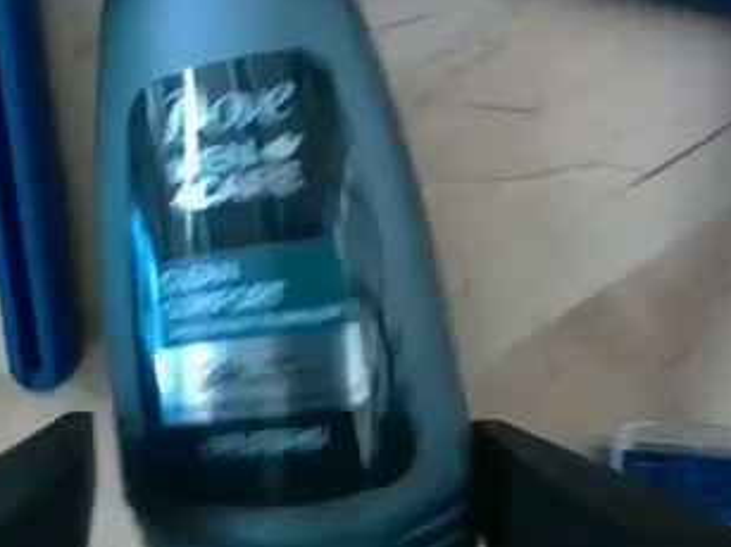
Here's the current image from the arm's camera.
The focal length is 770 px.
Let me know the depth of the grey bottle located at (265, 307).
9.1 cm
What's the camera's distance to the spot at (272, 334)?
9.1 cm
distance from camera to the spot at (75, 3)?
10.7 cm
